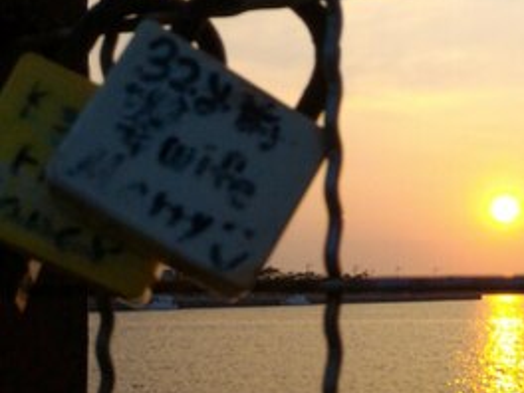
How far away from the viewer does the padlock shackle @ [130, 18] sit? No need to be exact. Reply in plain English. 389 millimeters from the camera.
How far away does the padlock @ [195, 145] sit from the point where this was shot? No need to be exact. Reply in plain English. The depth is 377 millimeters.
